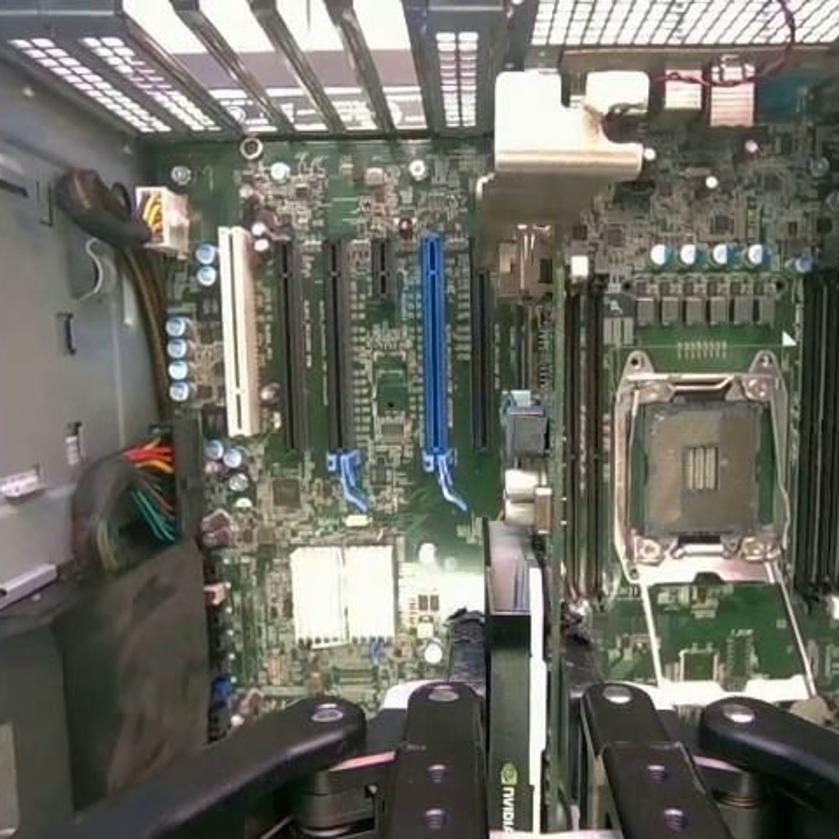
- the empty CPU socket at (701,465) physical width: 7.4 centimeters
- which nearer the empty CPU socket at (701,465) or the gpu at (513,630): The gpu
